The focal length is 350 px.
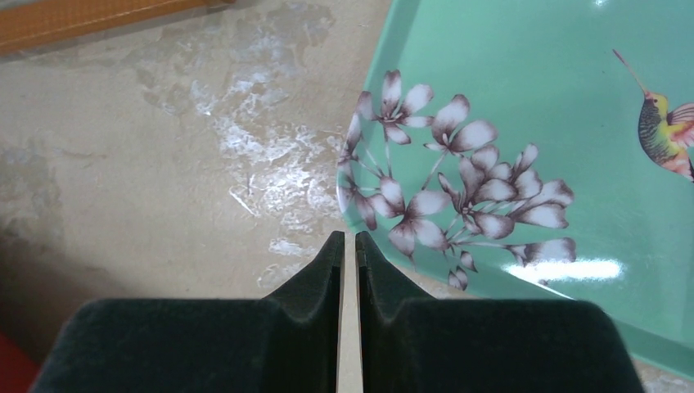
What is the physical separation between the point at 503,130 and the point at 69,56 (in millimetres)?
266

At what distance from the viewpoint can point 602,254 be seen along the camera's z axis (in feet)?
0.612

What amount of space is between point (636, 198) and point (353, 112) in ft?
0.507

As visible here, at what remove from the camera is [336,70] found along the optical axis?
19.5 centimetres

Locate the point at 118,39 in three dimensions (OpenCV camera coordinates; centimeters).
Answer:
(-14.3, -9.8, 21.2)

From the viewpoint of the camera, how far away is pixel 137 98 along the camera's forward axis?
0.217m

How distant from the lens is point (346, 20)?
189 mm

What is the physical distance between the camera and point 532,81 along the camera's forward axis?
17.9 centimetres

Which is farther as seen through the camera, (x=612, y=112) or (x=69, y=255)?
(x=69, y=255)

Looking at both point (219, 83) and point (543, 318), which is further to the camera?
point (219, 83)

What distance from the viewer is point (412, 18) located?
0.183 metres

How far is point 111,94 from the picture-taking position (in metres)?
0.220

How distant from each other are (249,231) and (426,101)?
0.131 m

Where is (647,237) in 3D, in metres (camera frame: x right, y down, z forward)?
(0.154, 0.019, 0.182)

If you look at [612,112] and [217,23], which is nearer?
[612,112]

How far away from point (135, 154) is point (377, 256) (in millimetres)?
191

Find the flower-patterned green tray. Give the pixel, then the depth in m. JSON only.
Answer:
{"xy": [524, 98], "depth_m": 0.181}

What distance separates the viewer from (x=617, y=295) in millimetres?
189
